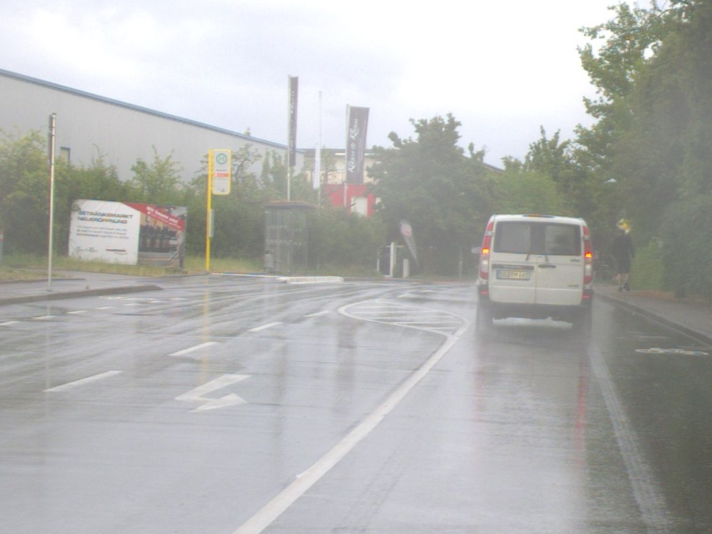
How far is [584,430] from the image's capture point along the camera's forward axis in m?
35.4

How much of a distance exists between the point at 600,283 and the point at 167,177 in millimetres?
43877

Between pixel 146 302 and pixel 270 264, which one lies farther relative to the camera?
pixel 270 264

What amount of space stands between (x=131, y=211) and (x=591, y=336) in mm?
32686

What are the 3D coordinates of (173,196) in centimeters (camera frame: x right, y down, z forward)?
(-596, -228, 7571)

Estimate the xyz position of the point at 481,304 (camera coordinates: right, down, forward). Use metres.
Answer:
(1.95, 0.58, 35.72)

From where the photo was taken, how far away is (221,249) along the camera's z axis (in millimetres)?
69693

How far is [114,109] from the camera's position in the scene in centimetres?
8025

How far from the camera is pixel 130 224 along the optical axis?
215ft

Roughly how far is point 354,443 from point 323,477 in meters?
1.99

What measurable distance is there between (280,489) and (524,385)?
21973mm

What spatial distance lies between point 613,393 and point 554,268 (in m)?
2.13

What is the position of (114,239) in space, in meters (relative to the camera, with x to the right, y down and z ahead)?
(-6.80, -0.76, 65.31)

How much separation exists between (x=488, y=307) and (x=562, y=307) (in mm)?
1265

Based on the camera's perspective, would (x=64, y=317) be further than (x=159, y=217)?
No

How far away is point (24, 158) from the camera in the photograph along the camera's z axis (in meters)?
63.7

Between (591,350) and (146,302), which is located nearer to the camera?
(591,350)

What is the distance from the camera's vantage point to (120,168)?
229 feet

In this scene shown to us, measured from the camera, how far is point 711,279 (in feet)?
169

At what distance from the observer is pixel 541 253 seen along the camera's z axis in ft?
116

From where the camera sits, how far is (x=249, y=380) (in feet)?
74.5

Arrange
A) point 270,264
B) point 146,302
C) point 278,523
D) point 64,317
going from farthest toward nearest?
point 270,264 → point 146,302 → point 64,317 → point 278,523

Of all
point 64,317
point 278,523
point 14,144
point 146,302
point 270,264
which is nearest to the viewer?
point 278,523
